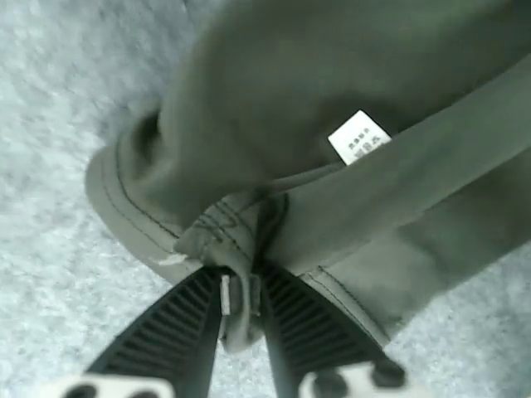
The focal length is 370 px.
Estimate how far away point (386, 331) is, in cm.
18.4
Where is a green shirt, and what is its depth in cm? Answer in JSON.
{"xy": [332, 99], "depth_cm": 14.3}
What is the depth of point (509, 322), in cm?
20.1
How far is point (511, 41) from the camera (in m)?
0.136
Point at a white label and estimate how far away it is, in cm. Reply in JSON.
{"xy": [359, 138], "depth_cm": 14.6}
